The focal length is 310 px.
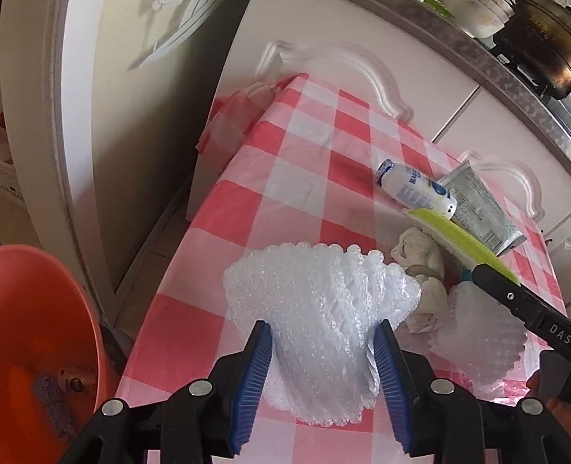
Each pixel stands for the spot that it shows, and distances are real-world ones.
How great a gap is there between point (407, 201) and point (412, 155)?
6.14 inches

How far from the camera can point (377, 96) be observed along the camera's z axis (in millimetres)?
467

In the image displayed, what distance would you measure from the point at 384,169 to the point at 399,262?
0.113 metres

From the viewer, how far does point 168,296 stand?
179 millimetres

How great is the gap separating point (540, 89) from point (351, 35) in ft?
1.574

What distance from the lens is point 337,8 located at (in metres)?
0.376

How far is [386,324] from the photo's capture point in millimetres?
95

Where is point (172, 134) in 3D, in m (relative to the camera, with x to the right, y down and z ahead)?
(-0.267, -0.226, 0.654)

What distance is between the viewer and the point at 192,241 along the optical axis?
209mm

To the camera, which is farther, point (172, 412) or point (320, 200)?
point (320, 200)

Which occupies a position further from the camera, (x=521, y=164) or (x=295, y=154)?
(x=521, y=164)

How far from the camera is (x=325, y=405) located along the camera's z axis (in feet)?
0.308

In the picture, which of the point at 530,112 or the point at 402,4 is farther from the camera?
the point at 530,112

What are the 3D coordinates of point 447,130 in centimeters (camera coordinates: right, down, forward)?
(28.2, -18.8, 47.2)

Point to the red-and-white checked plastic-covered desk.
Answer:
(324, 162)

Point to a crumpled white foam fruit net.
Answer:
(319, 301)

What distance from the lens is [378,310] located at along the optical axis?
96 millimetres

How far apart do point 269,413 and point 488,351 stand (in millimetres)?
161

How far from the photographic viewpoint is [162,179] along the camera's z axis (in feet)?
2.387

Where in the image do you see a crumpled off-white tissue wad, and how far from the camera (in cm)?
[419, 251], 24.3 cm
